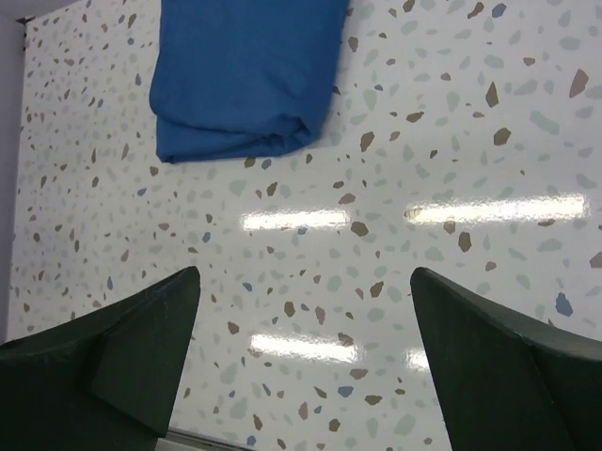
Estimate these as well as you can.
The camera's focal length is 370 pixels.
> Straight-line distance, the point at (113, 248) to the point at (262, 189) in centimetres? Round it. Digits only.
28
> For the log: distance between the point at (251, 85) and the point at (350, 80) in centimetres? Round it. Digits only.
12
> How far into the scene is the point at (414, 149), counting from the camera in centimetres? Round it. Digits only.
40
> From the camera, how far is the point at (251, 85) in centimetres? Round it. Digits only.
43
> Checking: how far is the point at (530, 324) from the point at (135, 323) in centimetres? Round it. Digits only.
10
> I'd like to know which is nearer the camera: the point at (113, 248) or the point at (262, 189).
point at (262, 189)
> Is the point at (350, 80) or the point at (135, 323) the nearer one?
point at (135, 323)
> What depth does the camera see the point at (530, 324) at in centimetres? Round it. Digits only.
9
